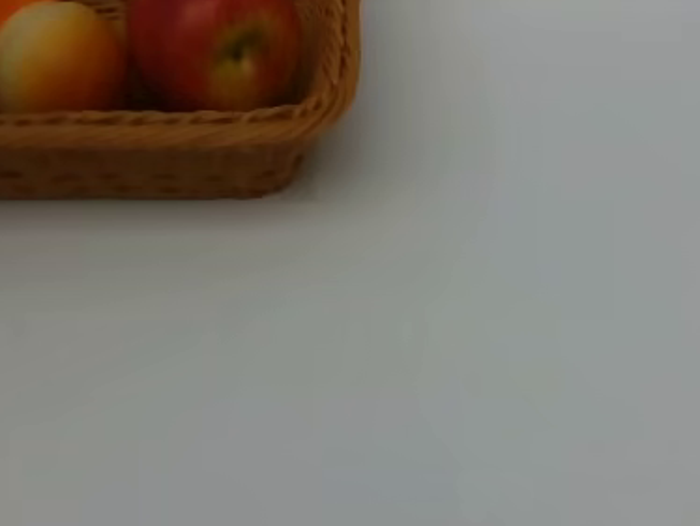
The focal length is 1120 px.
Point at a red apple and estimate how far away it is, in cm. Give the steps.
Pixel: (216, 23)
Opposite edges: (130, 31), (302, 31)
Span in the image = 302 - 130 = 172 px
True span ≈ 8.3 cm
Depth = focal length × true span / span in the image = 1120 × 8.3 / 172 = 54.0 cm
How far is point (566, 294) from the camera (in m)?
0.510
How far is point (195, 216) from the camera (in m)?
0.555
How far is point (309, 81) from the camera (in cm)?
57.0
